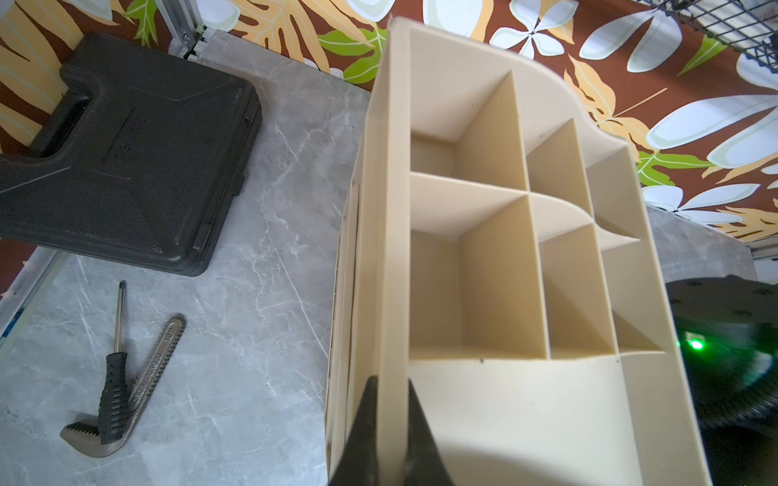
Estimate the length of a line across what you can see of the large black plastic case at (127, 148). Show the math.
Real span ≈ 23.1 cm
Endpoints: (94, 256), (158, 51)
Span in pixels = sqrt((158 - 94)^2 + (256 - 51)^2) = 215 px
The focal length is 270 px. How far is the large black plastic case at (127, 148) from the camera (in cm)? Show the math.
Distance = focal length * real span / span in pixels = 270 * 23.1 / 215 = 29.0 cm
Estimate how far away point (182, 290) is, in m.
0.313
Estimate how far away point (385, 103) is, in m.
0.100
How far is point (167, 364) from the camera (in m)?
0.291
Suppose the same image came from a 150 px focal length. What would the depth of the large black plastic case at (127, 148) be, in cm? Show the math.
Distance = focal length * real span / span in pixels = 150 * 23.1 / 215 = 16.1 cm
